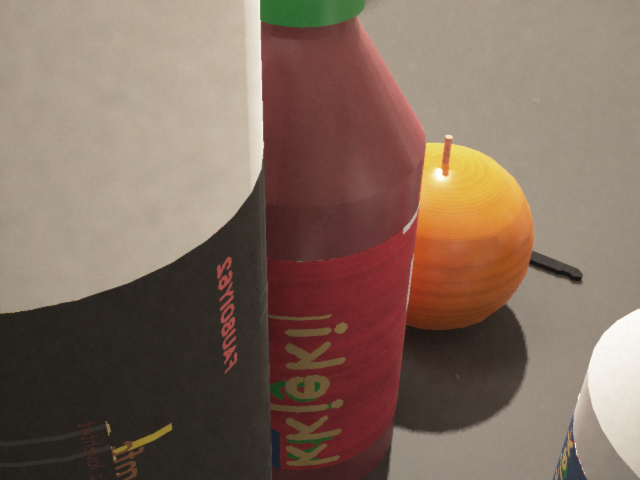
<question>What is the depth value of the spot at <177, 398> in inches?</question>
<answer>about 5.1 in</answer>
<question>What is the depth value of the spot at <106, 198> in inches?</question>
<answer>about 4.0 in</answer>
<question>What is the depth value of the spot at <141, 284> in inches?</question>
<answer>about 4.4 in</answer>
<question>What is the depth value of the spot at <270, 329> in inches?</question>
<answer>about 8.5 in</answer>
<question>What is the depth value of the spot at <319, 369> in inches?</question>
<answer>about 8.8 in</answer>
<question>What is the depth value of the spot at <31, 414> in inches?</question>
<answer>about 4.6 in</answer>
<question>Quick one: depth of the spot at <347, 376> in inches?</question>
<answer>about 9.0 in</answer>
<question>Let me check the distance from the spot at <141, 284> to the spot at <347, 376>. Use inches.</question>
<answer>about 4.9 in</answer>
